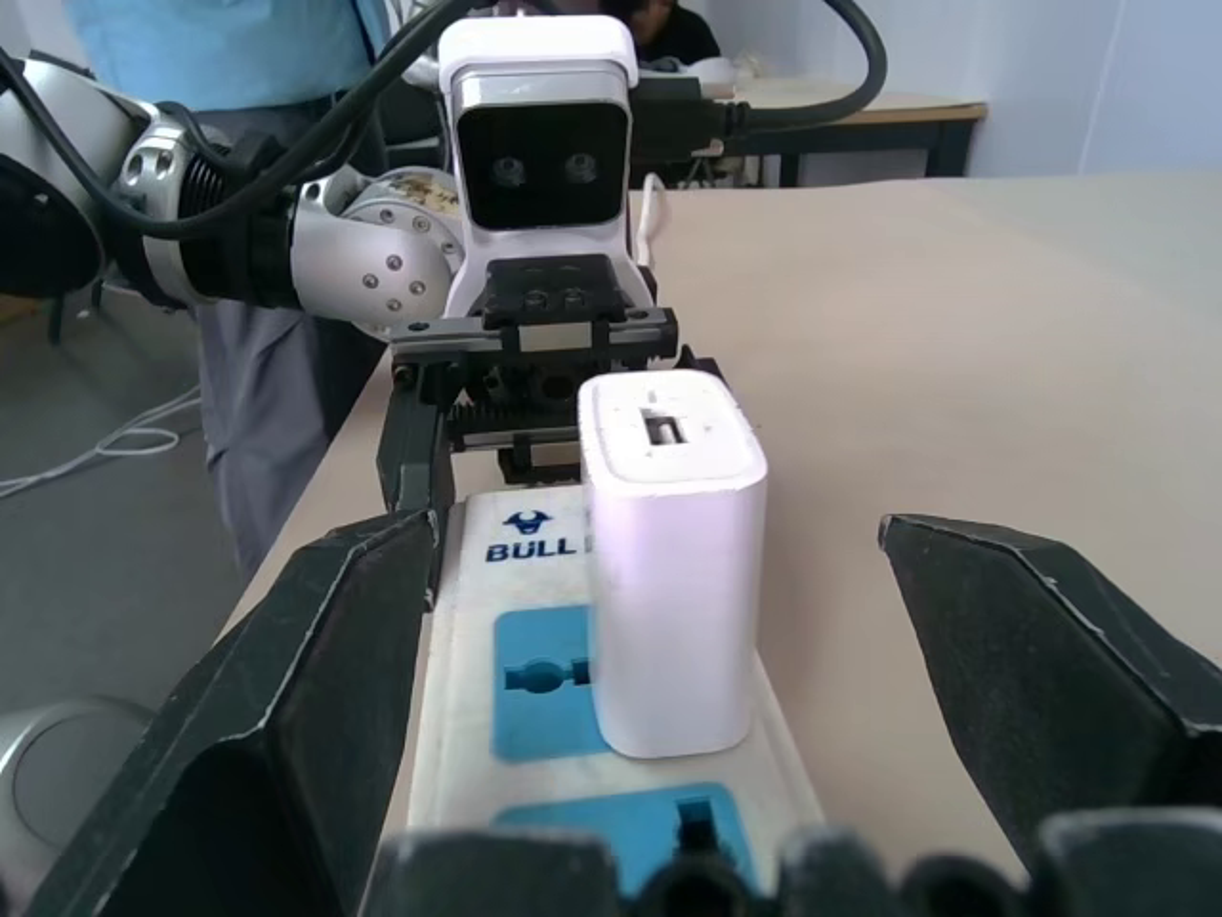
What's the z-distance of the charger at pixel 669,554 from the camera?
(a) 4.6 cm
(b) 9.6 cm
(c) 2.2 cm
b

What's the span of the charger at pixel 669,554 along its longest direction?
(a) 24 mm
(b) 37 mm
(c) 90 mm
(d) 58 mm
d

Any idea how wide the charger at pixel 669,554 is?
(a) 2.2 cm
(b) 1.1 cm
a

